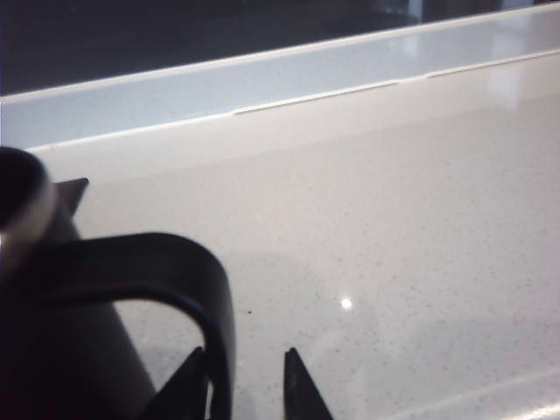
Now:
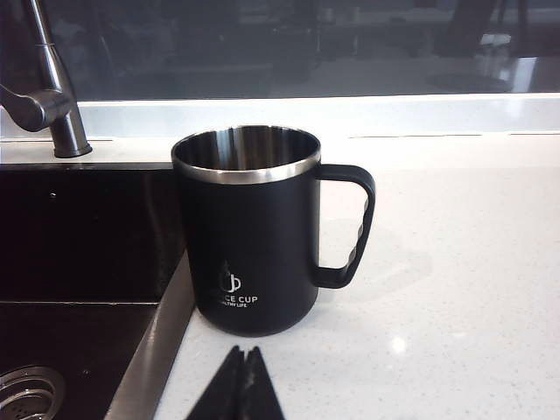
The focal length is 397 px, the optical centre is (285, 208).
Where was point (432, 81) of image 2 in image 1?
[325, 24]
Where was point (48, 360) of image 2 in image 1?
out of view
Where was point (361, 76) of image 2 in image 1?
[234, 29]
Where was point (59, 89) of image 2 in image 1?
out of view
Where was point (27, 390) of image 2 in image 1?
out of view
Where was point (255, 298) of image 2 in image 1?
out of view
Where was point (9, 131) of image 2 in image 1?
out of view
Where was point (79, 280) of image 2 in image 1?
out of view
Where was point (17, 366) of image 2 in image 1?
out of view
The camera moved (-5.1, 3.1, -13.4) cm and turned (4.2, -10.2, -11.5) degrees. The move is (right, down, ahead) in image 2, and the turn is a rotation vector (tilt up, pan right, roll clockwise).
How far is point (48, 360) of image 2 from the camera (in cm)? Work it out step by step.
Match in image 1: out of view, so can't triangulate
Depth by eye ≈ 48.9 cm
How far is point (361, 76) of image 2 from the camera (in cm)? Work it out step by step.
Match in image 1: (234, 29)
Lens distortion: small
Corrected for the turn = (234, 29) rotated by (-4.2, 10.2, 11.5) degrees = (338, 63)
Disparity in x = 338 - 361 = -23 px
Pixels from centre = 338 - 285 = 53 px
Depth = (focal length · move right - pixels from centre · move ahead) / disparity = (397 · (-5.1) - 53 · (-13.4)) / (-23) = (-2024.7 - (-710.2)) / (-23) = -1314.5 / (-23) = 57.2 cm
